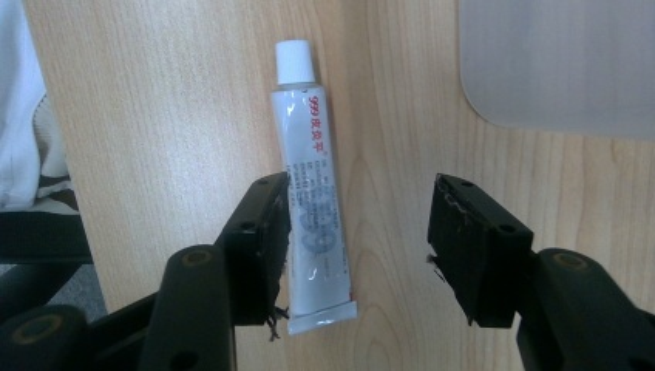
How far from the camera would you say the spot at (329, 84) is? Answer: Its depth is about 14.8 centimetres.
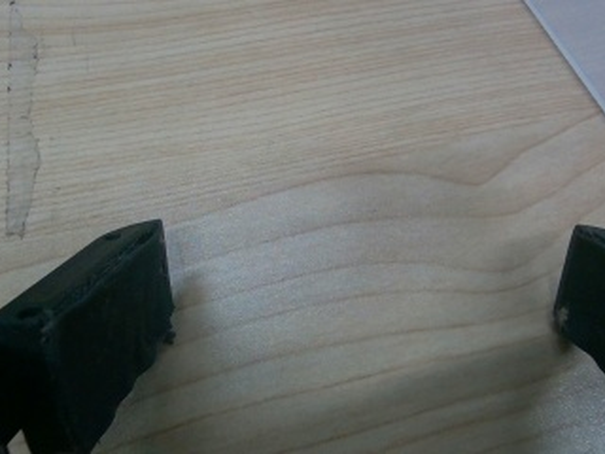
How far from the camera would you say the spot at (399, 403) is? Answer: Its depth is about 11.0 centimetres.
